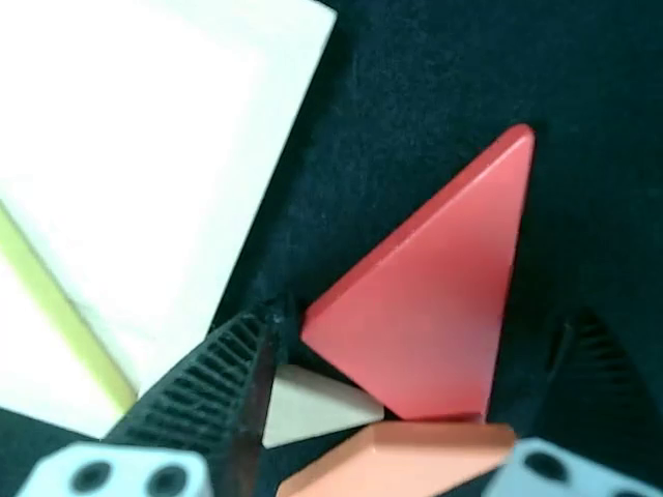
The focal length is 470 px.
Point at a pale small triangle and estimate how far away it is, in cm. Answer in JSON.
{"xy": [311, 406], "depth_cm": 12.4}
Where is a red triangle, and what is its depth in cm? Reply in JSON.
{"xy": [436, 300], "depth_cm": 11.2}
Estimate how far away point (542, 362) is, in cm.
12.7
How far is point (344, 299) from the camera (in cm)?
11.3
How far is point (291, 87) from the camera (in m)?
0.093
